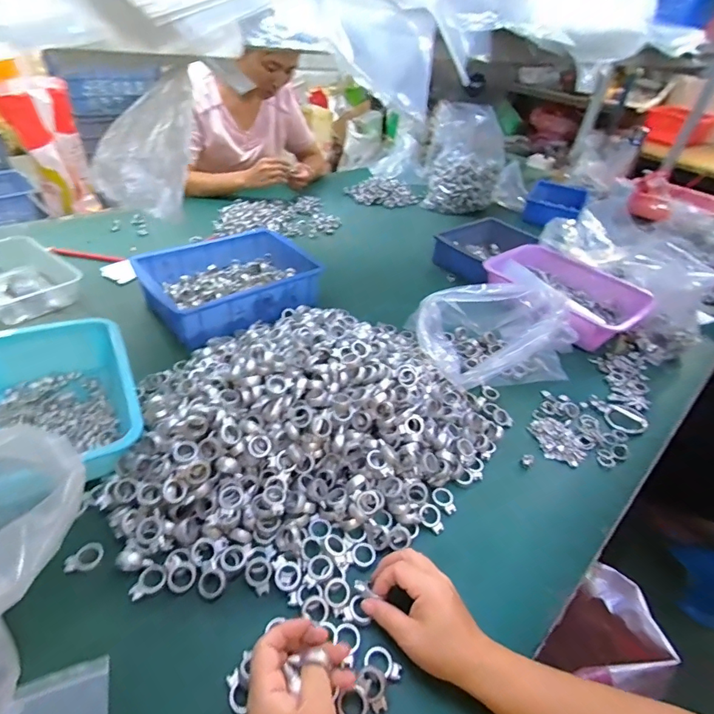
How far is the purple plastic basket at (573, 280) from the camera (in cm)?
86.0
